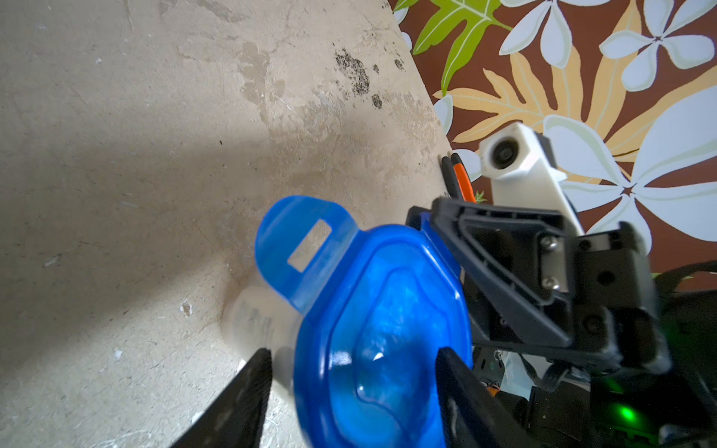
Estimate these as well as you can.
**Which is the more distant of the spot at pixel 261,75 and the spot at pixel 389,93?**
the spot at pixel 389,93

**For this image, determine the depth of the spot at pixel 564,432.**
23 centimeters

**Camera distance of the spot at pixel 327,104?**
28 centimeters

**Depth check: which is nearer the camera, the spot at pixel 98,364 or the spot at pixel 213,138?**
the spot at pixel 98,364

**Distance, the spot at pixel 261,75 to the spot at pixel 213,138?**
8 centimeters

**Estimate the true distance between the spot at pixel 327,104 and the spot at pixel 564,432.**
38 centimeters

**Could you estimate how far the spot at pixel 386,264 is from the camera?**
9 centimeters

